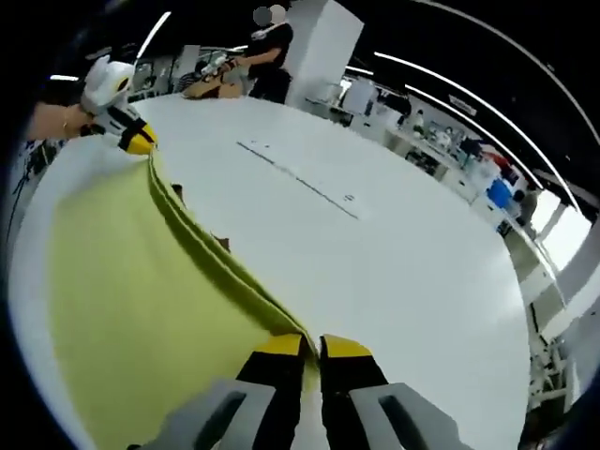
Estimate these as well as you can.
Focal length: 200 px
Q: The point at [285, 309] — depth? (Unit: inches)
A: 4.9 inches
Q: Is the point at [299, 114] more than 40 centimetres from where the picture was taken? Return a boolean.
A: true
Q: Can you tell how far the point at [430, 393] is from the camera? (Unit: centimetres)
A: 11.0 centimetres
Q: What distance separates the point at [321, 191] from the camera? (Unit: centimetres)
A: 28.2 centimetres
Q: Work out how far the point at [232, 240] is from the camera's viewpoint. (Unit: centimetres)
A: 17.5 centimetres
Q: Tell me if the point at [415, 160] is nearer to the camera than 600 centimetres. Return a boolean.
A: true
